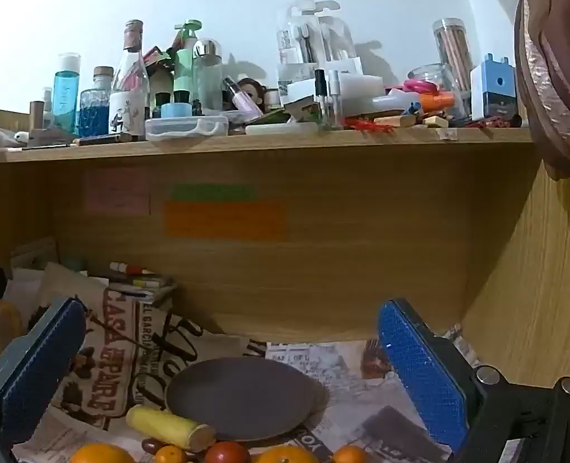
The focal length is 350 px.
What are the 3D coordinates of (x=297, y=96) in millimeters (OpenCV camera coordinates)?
(17, -149, 367)

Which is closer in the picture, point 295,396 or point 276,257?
point 295,396

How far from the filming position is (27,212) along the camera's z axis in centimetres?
51.2

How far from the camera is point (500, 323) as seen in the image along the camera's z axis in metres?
0.396

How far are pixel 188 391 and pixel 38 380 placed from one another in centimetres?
41.1

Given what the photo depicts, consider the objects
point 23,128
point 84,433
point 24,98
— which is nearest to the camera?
point 84,433

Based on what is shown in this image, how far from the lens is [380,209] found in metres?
0.533

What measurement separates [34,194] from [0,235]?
0.396 ft

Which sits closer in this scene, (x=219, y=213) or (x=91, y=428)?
(x=91, y=428)

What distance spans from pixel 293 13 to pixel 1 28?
2.468 feet

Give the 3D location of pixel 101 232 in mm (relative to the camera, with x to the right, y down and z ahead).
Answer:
(-340, 7, 584)

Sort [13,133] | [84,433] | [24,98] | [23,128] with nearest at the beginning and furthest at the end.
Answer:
[84,433]
[13,133]
[23,128]
[24,98]

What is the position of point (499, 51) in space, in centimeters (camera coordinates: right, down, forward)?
(35.3, -26.8, 41.7)

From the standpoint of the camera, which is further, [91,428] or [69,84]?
[69,84]

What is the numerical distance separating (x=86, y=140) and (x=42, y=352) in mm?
351

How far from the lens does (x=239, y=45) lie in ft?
1.715

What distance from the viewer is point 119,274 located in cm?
56.6

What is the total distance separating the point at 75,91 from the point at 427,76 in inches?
20.74

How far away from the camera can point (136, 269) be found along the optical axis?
1.864ft

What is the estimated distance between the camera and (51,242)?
57.7cm

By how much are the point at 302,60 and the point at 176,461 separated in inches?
20.77

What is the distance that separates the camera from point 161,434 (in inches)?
12.11

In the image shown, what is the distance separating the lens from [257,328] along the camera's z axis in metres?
0.582
